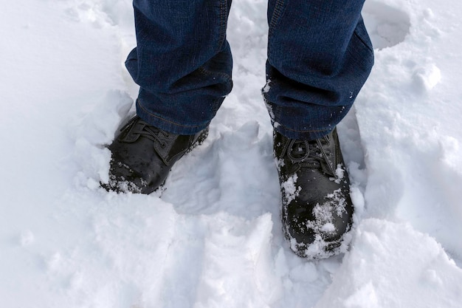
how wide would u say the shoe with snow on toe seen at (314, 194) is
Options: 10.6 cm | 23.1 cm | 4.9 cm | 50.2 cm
10.6 cm
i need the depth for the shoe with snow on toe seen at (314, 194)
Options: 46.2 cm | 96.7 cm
96.7 cm
